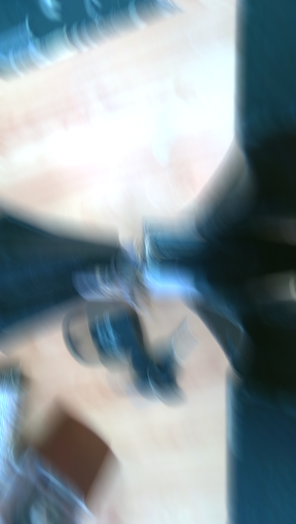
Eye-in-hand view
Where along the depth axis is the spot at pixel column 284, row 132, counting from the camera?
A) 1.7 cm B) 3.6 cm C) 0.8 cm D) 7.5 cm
B
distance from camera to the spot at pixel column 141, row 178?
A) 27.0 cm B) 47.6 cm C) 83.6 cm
A
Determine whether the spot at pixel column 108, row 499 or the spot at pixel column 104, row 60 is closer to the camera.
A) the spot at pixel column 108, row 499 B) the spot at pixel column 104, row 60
B
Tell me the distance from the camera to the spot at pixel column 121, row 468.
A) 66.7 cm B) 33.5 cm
B
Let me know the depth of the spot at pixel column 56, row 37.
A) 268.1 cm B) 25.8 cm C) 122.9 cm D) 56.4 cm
B
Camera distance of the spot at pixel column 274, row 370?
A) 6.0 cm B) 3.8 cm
B
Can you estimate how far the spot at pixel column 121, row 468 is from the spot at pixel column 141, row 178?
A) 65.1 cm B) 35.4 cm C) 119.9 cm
B
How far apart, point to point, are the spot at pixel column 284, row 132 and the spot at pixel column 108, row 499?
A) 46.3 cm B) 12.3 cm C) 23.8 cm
A
